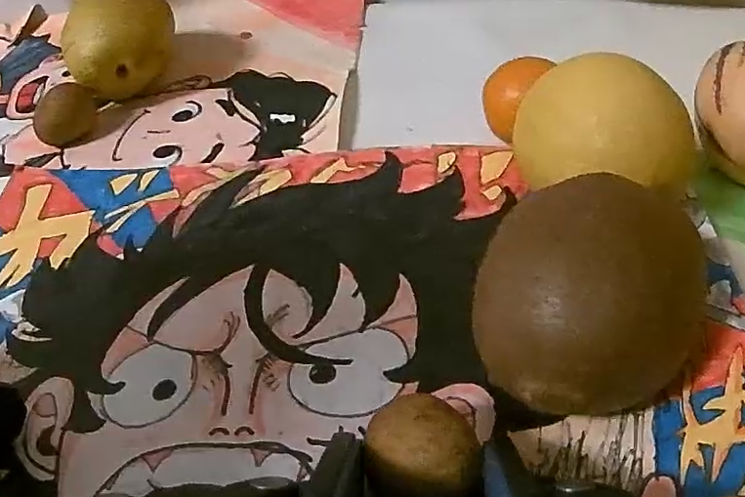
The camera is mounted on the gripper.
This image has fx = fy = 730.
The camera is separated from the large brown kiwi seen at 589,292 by 162 mm.
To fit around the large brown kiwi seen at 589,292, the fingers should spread 57 mm.
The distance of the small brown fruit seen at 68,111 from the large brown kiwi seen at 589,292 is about 241 mm.
